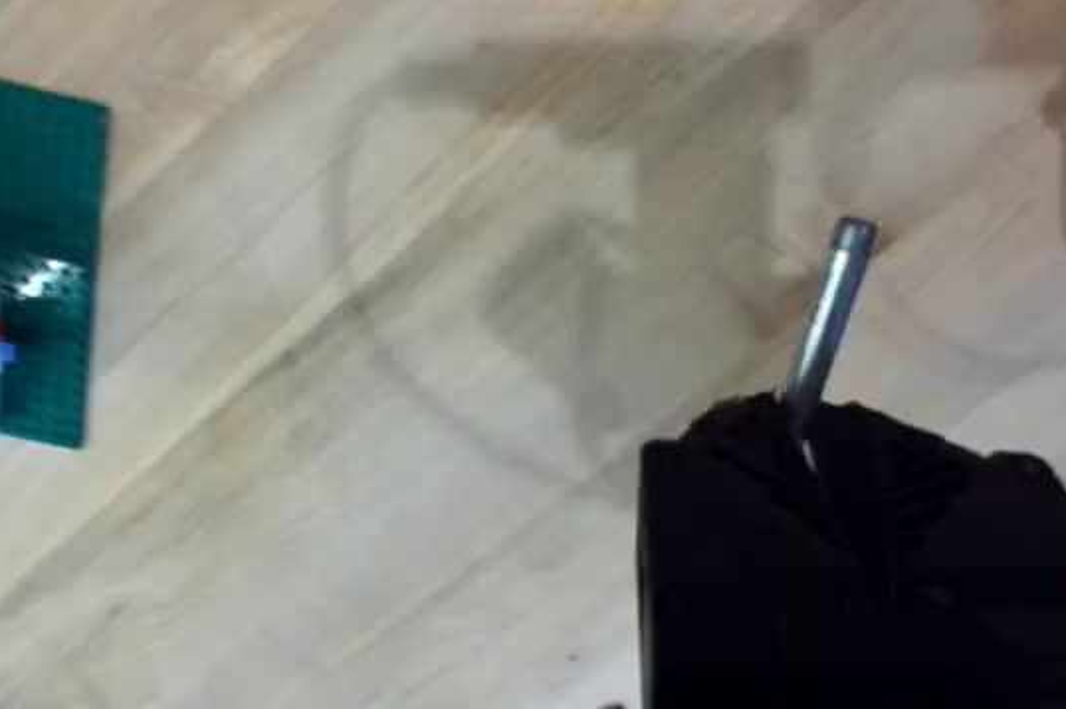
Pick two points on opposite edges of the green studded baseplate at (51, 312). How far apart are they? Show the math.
Real span ≈ 15.9 cm
Edges: (51, 94), (51, 442)
Apparent span = 442 − 94 = 348 px
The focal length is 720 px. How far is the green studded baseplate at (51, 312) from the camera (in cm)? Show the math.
Distance = focal length × real span ÷ apparent span = 720 × 15.9 ÷ 348 = 32.9 cm
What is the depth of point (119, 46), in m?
0.301
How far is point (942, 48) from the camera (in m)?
0.302
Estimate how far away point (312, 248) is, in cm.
32.2
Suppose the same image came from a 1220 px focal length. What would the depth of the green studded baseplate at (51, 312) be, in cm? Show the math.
Distance = focal length × real span ÷ apparent span = 1220 × 15.9 ÷ 348 = 55.7 cm
